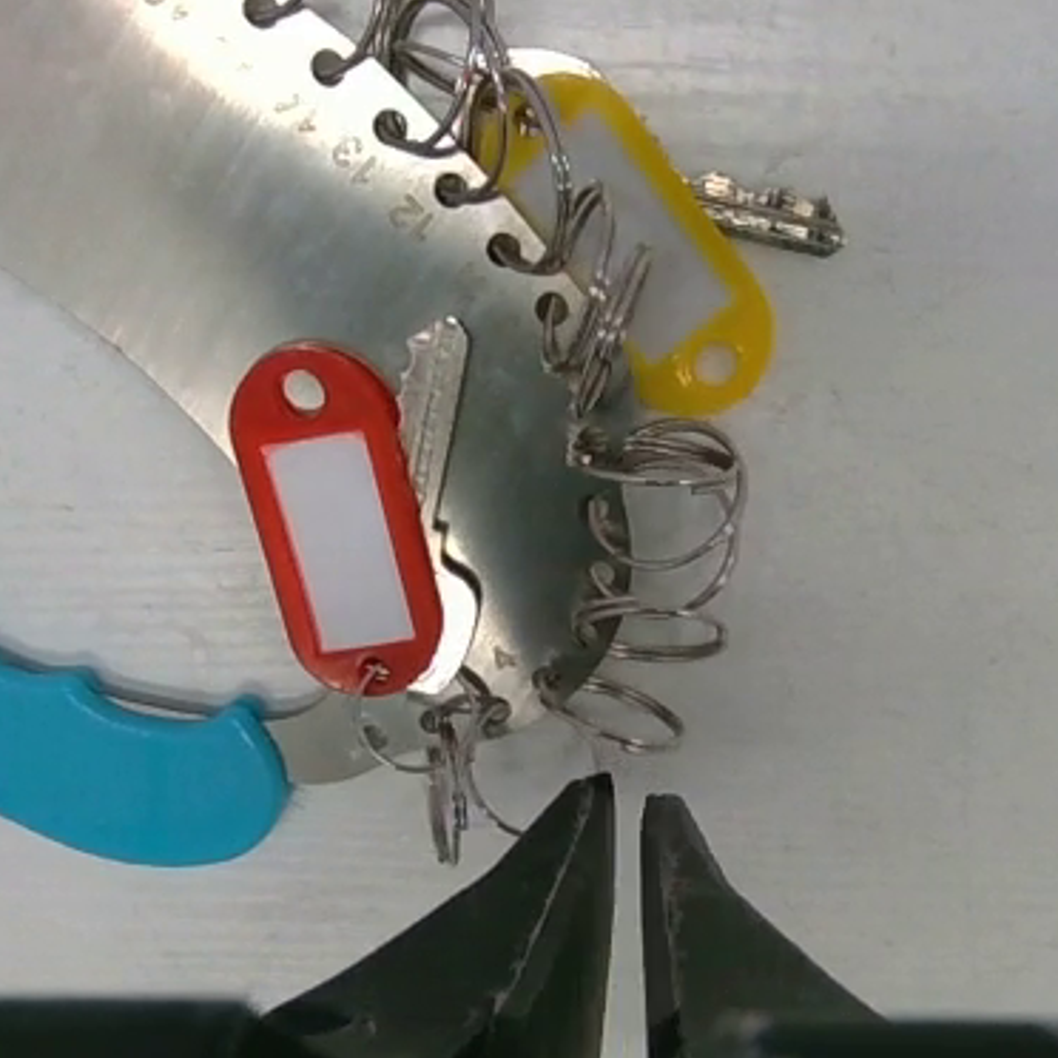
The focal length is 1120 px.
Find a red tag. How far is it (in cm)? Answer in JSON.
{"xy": [317, 436], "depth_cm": 15.0}
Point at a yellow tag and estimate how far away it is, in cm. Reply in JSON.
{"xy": [703, 331], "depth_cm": 15.4}
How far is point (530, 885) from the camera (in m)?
0.11
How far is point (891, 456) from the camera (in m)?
0.16
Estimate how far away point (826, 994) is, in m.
0.08
